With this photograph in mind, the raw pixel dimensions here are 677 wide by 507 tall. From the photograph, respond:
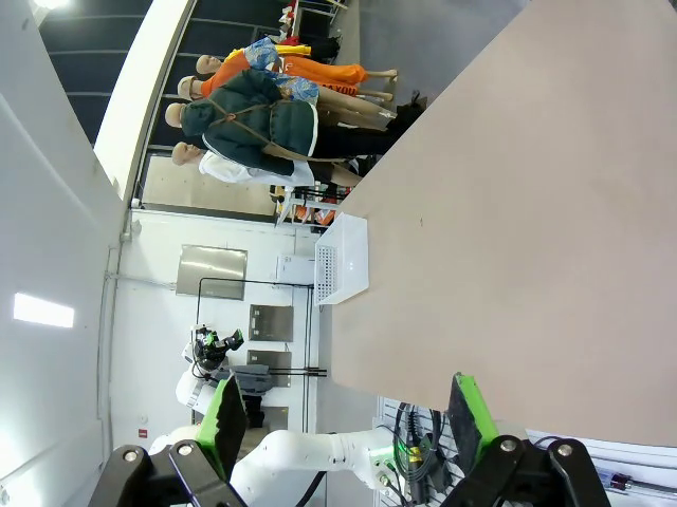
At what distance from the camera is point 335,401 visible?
11.978 feet

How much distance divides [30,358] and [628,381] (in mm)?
2740

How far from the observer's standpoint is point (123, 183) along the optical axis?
11.716ft

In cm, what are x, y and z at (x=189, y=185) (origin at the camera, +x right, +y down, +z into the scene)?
(-179.7, -98.5, 432.2)

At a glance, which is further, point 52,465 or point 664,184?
point 52,465

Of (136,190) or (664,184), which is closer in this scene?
(664,184)

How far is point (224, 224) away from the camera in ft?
13.95

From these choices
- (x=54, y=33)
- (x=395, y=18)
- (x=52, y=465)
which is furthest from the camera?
(x=54, y=33)

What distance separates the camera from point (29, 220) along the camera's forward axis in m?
1.74

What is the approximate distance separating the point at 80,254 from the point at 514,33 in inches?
127.91

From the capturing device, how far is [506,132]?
514 millimetres

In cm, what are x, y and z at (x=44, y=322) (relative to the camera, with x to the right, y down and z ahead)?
(-199.4, 37.4, 205.0)

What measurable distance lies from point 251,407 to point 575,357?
396.6cm

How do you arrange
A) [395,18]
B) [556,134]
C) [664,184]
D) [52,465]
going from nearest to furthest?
[664,184]
[556,134]
[52,465]
[395,18]

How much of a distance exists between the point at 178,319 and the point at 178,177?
1.71 metres

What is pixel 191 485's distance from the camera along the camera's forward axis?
3.15 inches

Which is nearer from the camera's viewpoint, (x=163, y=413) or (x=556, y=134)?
(x=556, y=134)

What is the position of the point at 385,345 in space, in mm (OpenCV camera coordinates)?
(104, 178, 859)

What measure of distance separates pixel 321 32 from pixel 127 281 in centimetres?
439.1

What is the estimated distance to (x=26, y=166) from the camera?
1.60m

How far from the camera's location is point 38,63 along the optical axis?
4.600 ft

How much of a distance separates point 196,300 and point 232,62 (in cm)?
262.4

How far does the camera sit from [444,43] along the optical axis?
87.39 inches
